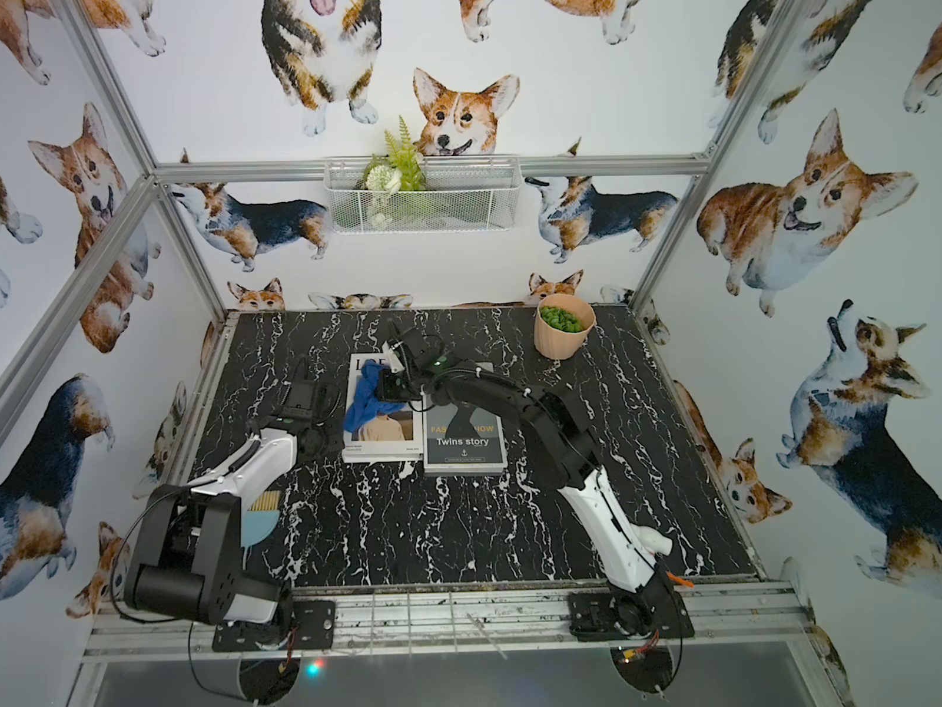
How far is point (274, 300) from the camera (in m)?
1.253
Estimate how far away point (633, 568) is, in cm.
64.9
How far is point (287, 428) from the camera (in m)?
0.652
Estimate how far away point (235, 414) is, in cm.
103.5
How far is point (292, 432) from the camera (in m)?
0.639
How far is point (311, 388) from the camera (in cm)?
74.0
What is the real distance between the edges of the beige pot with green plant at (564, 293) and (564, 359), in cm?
17.0
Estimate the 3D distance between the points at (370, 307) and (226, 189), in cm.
47.3
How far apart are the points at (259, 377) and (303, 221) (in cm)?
40.0
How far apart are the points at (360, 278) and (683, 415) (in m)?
0.896
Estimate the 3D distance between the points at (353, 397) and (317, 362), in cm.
19.1
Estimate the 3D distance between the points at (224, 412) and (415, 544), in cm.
54.0
